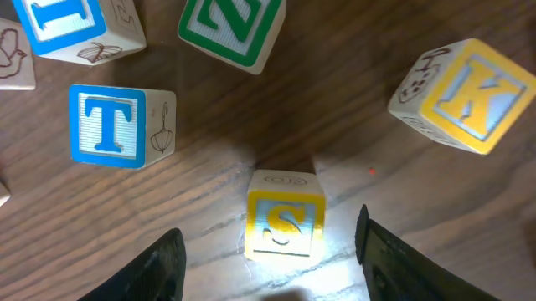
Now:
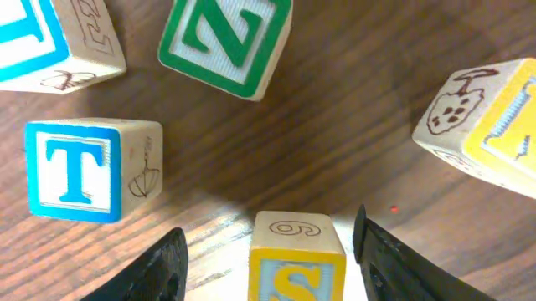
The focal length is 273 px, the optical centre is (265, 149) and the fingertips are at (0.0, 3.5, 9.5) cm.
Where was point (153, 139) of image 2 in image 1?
[169, 105]
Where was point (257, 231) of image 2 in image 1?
[254, 182]
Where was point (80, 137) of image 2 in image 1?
[114, 97]
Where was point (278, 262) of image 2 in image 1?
[271, 203]
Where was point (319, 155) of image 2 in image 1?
[309, 122]
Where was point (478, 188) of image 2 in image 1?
[443, 154]
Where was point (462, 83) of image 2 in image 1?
[427, 61]
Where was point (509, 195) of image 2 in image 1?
[467, 159]
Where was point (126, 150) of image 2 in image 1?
[150, 109]
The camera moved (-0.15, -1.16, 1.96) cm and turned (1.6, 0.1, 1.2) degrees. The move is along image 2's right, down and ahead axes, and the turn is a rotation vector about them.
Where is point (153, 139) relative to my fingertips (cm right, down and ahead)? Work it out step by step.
Match in image 1: (169, 105)
Lens distortion: small
Corrected for the turn = (169, 105) rotated by (-1.6, -0.1, -1.2) degrees = (168, 115)
Disparity in y = 115 − 139 = -24 px
Pixels from centre = 115 − 149 = -34 px
Depth = (focal length × move down − pixels from centre × move ahead) ÷ disparity = (273 × (-1.16) − (-34) × 1.96) ÷ (-24) = (-316.68 − (-66.64)) ÷ (-24) = -250.04 ÷ (-24) = 10.4 cm
Right of the camera = (x − centre x) × depth ÷ focal length = (153 − 265) × 10.4 ÷ 273 = -4.3 cm
Down from the camera = (y − centre y) × depth ÷ focal length = (139 − 149) × 10.4 ÷ 273 = -0.4 cm
Offset = (right, down, depth) − fingertips = (-4.3, -0.4, 10.4) − (0.0, 3.5, 9.5) = (-4.3, -3.9, 0.9) cm
Is that point where the fingertips would close? no
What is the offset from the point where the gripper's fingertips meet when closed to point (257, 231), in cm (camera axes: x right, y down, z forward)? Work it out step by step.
Match in image 1: (254, 182)
Lens distortion: small
Corrected for the turn = (254, 182) rotated by (-1.6, -0.1, -1.2) degrees = (254, 190)
Disparity in y = 190 − 231 = -41 px
Pixels from centre = 190 − 149 = 41 px
Depth = (focal length × move down − pixels from centre × move ahead) ÷ disparity = (273 × (-1.16) − 41 × 1.96) ÷ (-41) = (-316.68 − 80.36) ÷ (-41) = -397.04 ÷ (-41) = 9.7 cm
Right of the camera = (x − centre x) × depth ÷ focal length = (257 − 265) × 9.7 ÷ 273 = -0.3 cm
Down from the camera = (y − centre y) × depth ÷ focal length = (231 − 149) × 9.7 ÷ 273 = 2.9 cm
Offset = (right, down, depth) − fingertips = (-0.3, 2.9, 9.7) − (0.0, 3.5, 9.5) = (-0.3, -0.6, 0.2) cm
Is that point where the fingertips would close? yes
